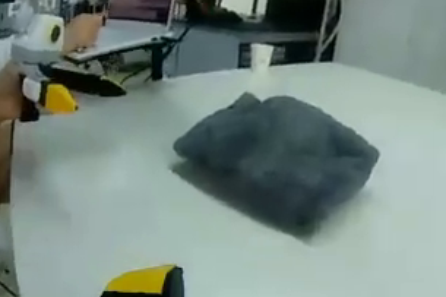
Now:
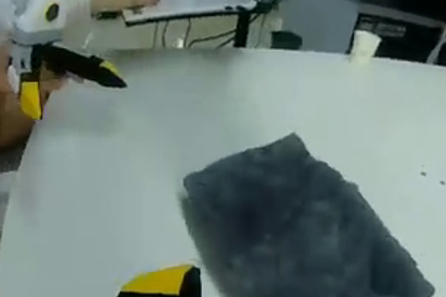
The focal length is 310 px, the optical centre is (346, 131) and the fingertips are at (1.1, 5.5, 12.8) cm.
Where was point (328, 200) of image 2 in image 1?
[293, 109]
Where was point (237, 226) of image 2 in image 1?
[233, 146]
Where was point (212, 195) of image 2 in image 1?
[205, 138]
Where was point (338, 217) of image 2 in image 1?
[302, 116]
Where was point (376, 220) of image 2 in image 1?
[324, 113]
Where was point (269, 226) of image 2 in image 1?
[257, 135]
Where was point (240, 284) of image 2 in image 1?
[248, 178]
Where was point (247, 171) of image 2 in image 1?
[225, 118]
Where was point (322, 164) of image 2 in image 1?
[275, 97]
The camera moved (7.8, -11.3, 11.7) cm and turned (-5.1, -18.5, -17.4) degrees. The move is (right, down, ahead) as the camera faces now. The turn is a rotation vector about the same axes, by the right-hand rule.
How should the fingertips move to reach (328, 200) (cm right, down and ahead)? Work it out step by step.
In image 1: (293, 109)
Lens distortion: small
Corrected for the turn = (293, 109) rotated by (5.1, 18.5, 17.4) degrees = (406, 81)
Disparity in y = 81 - 200 = -119 px
Pixels from centre = 81 - 131 = -50 px
Depth = (focal length * move down - pixels from centre * move ahead) / disparity = (310 * (-11.3) - (-50) * 11.7) / (-119) = (-3503 - (-585)) / (-119) = -2918 / (-119) = 24.5 cm
Right of the camera = (x - centre x) * depth / focal length = (328 - 346) * 24.5 / 310 = -1.4 cm
Down from the camera = (y - centre y) * depth / focal length = (200 - 131) * 24.5 / 310 = 5.5 cm
From the fingertips = (right, down, depth) - fingertips = (-1.4, 5.5, 24.5) - (1.1, 5.5, 12.8) = (-2.5, 0.0, 11.7) cm
Between the fingers? no
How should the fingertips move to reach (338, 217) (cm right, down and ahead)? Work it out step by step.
In image 1: (302, 116)
Lens distortion: small
Corrected for the turn = (302, 116) rotated by (5.1, 18.5, 17.4) degrees = (413, 91)
Disparity in y = 91 - 217 = -126 px
Pixels from centre = 91 - 131 = -40 px
Depth = (focal length * move down - pixels from centre * move ahead) / disparity = (310 * (-11.3) - (-40) * 11.7) / (-126) = (-3503 - (-468)) / (-126) = -3035 / (-126) = 24.1 cm
Right of the camera = (x - centre x) * depth / focal length = (338 - 346) * 24.1 / 310 = -0.6 cm
Down from the camera = (y - centre y) * depth / focal length = (217 - 131) * 24.1 / 310 = 6.7 cm
From the fingertips = (right, down, depth) - fingertips = (-0.6, 6.7, 24.1) - (1.1, 5.5, 12.8) = (-1.7, 1.2, 11.3) cm
Between the fingers? no
